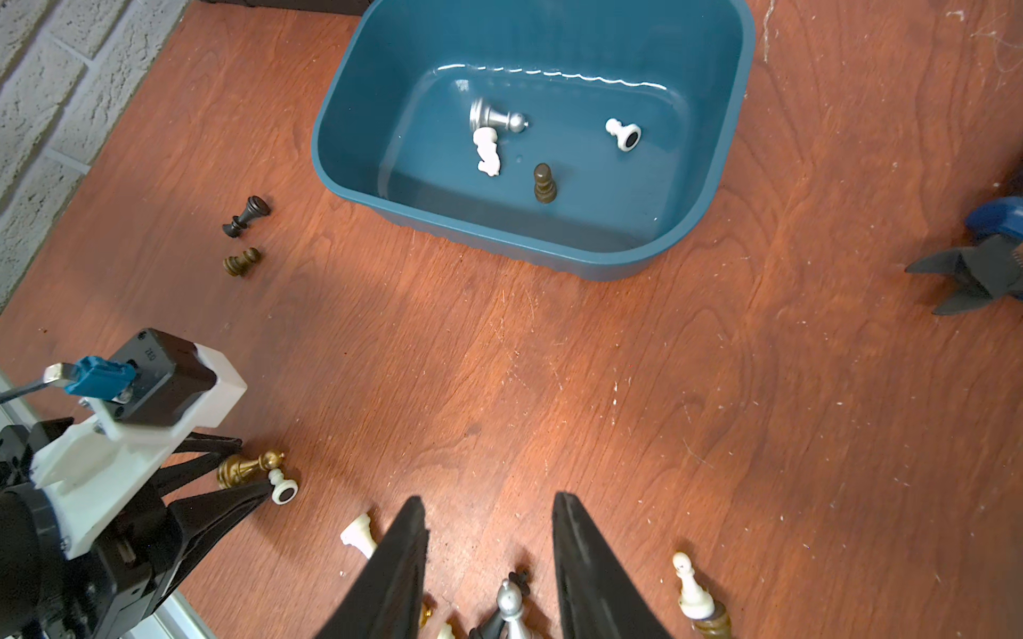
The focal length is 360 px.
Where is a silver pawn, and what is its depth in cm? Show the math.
Pixel: (485, 116)
Endpoints: (470, 114), (522, 115)
Apparent span = sqrt((522 - 470)^2 + (115 - 114)^2) = 52 px
True span: about 3.9 cm
Depth = focal length * true span / apparent span = 360 * 3.9 / 52 = 27.0 cm
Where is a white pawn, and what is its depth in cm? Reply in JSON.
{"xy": [357, 535], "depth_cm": 22.6}
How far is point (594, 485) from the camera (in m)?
0.209
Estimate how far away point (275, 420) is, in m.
0.279
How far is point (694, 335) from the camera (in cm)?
21.2
